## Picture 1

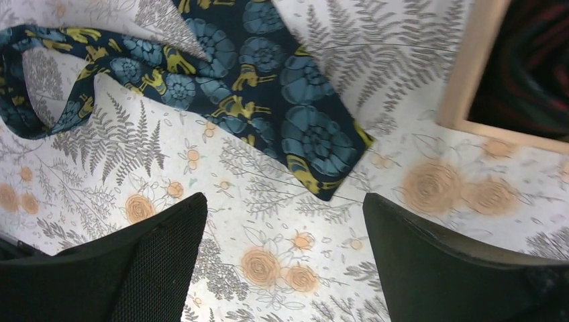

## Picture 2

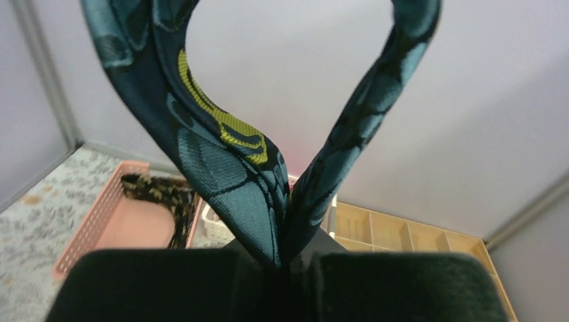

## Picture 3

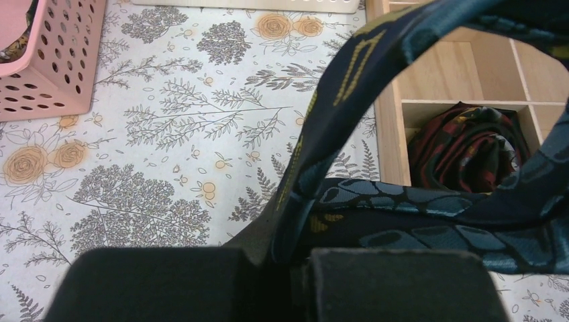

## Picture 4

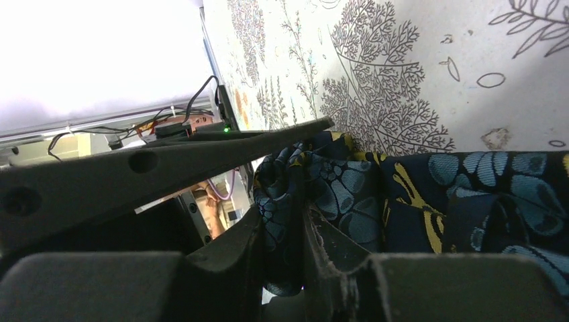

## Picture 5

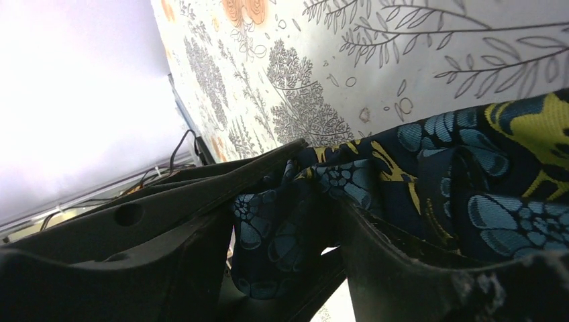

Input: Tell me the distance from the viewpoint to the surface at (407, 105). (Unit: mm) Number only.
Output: 105
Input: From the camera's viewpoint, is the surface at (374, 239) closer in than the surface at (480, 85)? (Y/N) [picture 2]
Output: N.
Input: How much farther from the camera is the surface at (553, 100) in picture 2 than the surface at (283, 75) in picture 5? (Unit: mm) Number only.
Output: 363
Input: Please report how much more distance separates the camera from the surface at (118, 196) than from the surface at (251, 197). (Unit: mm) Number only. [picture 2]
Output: 623
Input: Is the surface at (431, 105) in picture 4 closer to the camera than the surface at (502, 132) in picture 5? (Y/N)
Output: N.
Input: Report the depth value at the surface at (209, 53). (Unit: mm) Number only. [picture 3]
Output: 318
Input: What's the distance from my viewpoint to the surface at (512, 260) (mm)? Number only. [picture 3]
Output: 84
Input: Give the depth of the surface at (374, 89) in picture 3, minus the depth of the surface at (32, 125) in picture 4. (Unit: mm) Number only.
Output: -669
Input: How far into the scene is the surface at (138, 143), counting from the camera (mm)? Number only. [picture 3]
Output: 281
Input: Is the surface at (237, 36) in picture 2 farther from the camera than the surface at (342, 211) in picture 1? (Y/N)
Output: Y.
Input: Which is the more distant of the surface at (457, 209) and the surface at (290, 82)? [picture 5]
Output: surface at (290, 82)
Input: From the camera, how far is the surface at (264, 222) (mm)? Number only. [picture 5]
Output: 118
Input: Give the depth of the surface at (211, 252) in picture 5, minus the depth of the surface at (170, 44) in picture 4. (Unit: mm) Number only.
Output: -562
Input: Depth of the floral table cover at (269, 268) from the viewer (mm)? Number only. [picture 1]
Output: 283
